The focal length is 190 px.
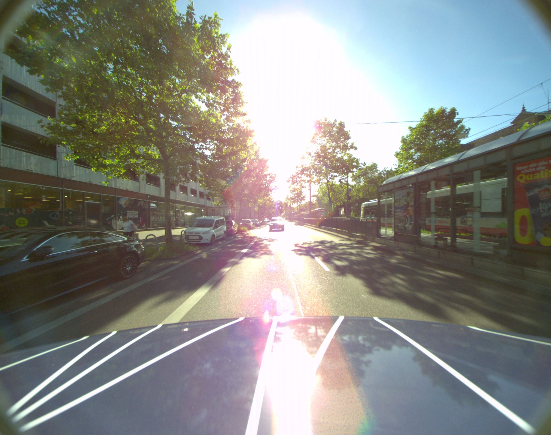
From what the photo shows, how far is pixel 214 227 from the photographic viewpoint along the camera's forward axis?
1266 centimetres

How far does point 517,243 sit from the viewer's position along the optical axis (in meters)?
4.01

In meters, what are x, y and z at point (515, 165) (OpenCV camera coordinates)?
(5.02, -1.13, 4.07)

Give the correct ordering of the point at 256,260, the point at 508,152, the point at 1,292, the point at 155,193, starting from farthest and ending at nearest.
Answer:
the point at 155,193 → the point at 256,260 → the point at 508,152 → the point at 1,292

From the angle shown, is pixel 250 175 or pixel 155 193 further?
pixel 155 193

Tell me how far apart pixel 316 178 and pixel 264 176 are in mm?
6043

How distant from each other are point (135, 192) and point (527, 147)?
2381 cm

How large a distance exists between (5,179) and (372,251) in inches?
727

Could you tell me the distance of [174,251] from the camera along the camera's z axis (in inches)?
341

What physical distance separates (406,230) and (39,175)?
71.4ft

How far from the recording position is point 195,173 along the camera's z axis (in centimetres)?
1250

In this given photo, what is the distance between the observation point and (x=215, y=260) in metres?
8.06

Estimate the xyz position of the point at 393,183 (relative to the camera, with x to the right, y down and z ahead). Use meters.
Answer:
(5.27, -1.63, 8.73)

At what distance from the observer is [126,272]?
523 centimetres

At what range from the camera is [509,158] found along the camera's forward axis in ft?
13.7

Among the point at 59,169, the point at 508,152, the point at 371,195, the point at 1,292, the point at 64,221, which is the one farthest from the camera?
the point at 371,195

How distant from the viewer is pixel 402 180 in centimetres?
822

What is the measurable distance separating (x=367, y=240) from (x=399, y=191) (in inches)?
140

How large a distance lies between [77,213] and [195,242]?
928 centimetres

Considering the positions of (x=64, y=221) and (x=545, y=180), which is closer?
(x=545, y=180)

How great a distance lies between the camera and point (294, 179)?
20758 millimetres

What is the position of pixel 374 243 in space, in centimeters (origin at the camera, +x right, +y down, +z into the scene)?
(496, 122, 985)
